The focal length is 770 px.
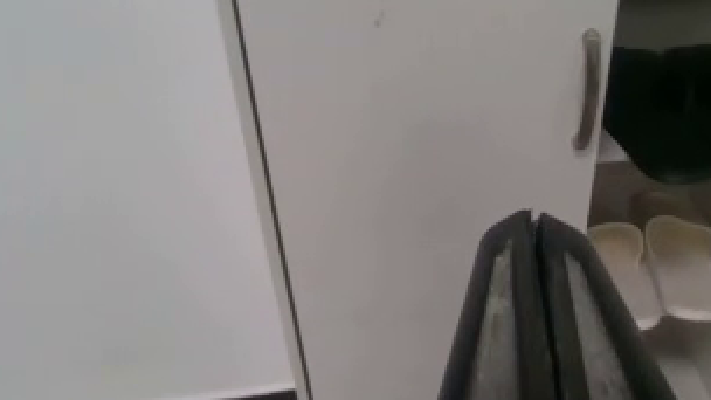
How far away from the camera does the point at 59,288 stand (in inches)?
36.87

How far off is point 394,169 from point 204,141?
34.4cm

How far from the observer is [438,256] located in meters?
0.59

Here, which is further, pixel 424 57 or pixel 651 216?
pixel 651 216

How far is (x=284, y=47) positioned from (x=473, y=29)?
0.382 ft

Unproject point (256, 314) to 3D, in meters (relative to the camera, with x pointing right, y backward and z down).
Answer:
(-0.121, -0.986, 0.145)

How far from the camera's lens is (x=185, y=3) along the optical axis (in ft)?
2.46

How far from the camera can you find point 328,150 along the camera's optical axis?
526mm

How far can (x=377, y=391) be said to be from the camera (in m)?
0.68

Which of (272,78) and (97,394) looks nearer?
(272,78)

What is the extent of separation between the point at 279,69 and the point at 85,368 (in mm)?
670

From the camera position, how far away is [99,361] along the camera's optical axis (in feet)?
3.31

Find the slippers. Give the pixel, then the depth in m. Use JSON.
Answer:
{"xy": [674, 270], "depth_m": 0.789}

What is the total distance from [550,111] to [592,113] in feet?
0.10

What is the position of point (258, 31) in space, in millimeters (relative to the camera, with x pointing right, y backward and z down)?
(-54, -473, -97)

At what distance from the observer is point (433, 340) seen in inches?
25.48

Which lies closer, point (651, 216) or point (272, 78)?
point (272, 78)

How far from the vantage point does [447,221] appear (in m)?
0.57
